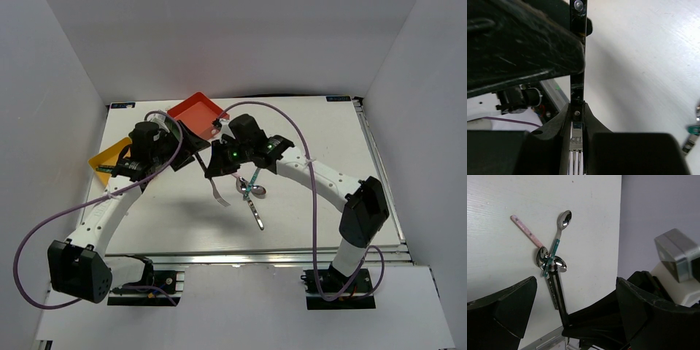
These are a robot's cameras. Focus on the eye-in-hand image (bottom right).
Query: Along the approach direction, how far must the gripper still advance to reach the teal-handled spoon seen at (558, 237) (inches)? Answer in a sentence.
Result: In the pointing direction, the distance still to close between the jaws and the teal-handled spoon seen at (558, 237) is 10.0in.
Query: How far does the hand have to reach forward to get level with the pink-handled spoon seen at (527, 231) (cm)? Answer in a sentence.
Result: Along the gripper's pointing direction, the pink-handled spoon seen at (527, 231) lies ahead of the fingertips by 19.7cm.
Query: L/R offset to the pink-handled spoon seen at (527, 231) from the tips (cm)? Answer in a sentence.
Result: The horizontal offset in the image from the tool tip to the pink-handled spoon seen at (527, 231) is 12.6cm left.
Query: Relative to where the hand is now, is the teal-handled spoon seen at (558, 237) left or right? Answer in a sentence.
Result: The side of the gripper that the teal-handled spoon seen at (558, 237) is on is the left.
